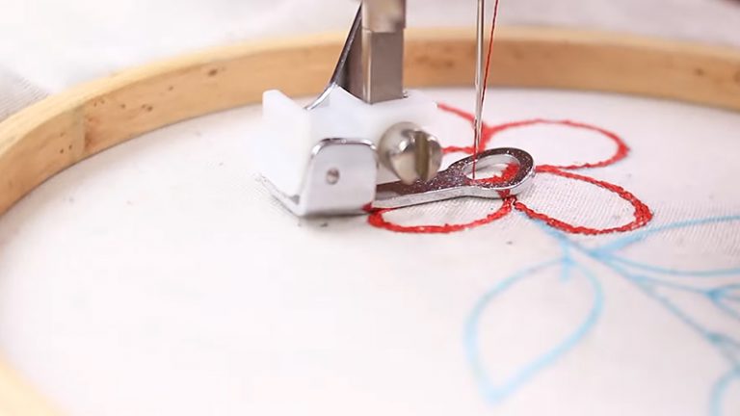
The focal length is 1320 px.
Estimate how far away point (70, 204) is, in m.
0.231
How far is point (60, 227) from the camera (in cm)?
22.3
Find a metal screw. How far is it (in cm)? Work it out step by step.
Location: (410, 153)
Edge pixels: (383, 135), (437, 170)
Span in the image = √((437 - 383)² + (170 - 135)²) = 64 px
Actual span ≈ 1.1 cm
Distance = focal length · actual span / span in the image = 1320 · 1.1 / 64 = 22.7 cm
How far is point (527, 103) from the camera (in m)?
0.286
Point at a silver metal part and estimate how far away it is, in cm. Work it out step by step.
Location: (462, 182)
Edge pixels: (373, 203), (533, 165)
Span in the image = √((533 - 373)² + (203 - 165)²) = 164 px
Actual span ≈ 2.9 cm
Distance = focal length · actual span / span in the image = 1320 · 2.9 / 164 = 23.3 cm
